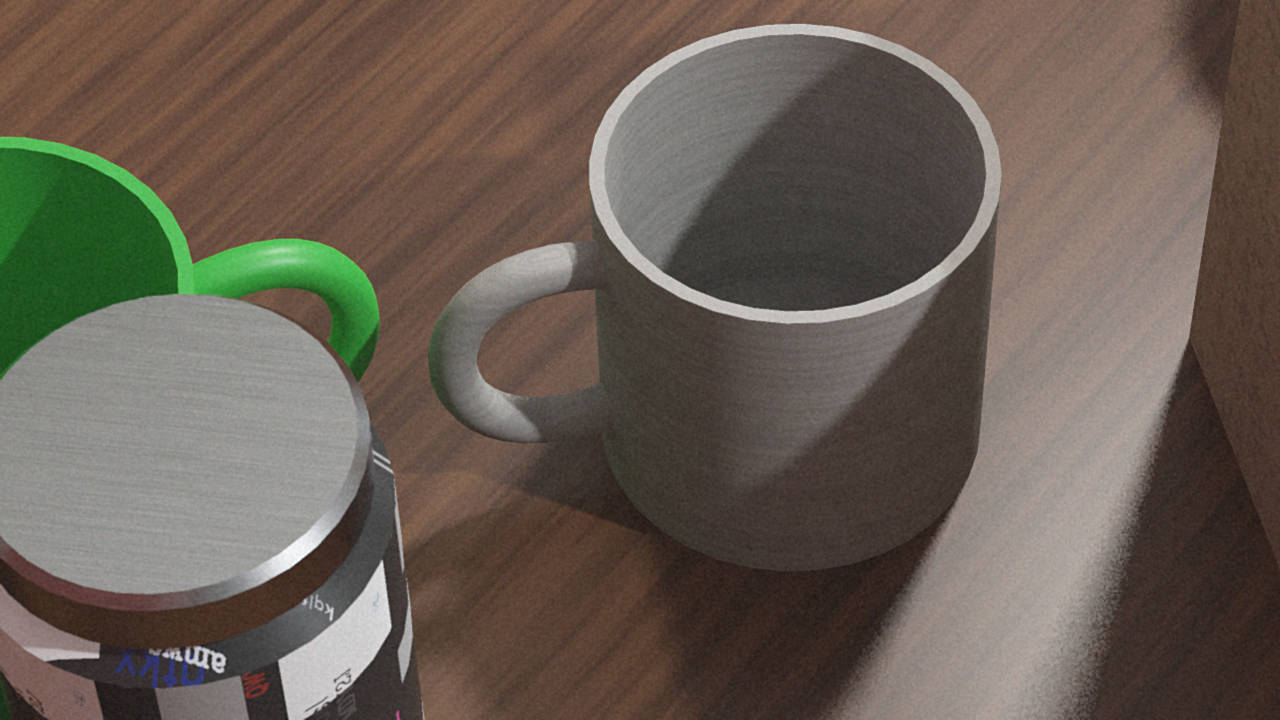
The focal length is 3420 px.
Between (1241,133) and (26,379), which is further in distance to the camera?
(1241,133)

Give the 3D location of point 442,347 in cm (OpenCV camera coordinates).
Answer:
(-4.0, -0.3, 68.7)

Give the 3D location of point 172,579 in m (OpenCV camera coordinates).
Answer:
(-0.078, 0.036, 0.568)

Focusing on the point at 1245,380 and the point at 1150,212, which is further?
the point at 1150,212

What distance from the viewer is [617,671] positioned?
2.298 ft

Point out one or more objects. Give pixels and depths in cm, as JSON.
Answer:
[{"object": "mug", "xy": [779, 224], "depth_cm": 75.1}]

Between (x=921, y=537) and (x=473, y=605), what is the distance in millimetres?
95

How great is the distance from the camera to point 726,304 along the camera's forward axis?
65.9cm

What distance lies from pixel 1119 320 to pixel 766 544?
10.5 cm

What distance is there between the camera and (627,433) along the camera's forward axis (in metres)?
0.712

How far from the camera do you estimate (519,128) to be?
801 mm

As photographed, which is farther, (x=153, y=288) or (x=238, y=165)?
(x=238, y=165)

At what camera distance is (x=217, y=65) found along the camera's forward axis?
81.7 cm

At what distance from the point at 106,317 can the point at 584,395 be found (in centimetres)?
13.9

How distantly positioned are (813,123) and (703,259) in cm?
4.5

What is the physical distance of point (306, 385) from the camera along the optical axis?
0.595 metres

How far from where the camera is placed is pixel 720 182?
737 millimetres

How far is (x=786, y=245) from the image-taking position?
2.481ft
